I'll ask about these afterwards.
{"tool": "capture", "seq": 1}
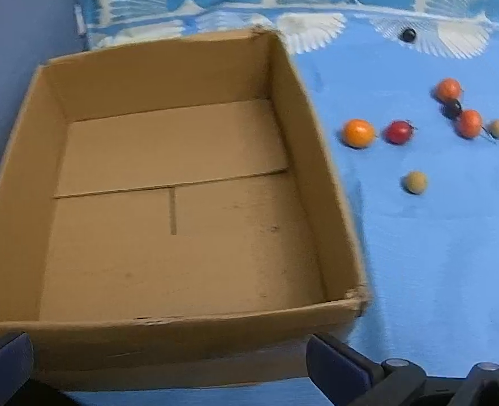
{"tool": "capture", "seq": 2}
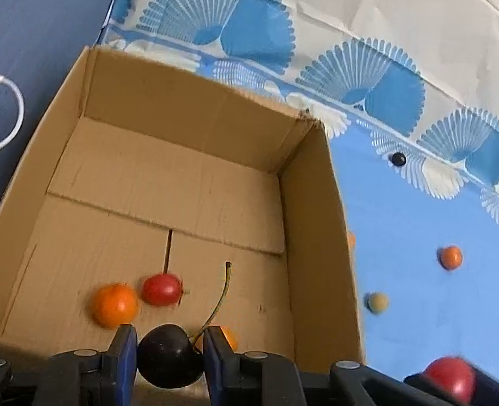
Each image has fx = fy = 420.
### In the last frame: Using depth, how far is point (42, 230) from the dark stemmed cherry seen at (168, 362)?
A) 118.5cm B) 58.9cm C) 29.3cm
C

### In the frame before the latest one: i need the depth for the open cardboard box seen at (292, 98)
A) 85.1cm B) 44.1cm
B

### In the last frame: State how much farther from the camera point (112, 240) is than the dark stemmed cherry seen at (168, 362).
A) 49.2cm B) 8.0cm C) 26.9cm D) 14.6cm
C

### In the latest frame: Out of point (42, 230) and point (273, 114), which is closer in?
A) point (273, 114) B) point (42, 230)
B

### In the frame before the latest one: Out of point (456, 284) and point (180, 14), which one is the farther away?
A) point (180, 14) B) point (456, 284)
A

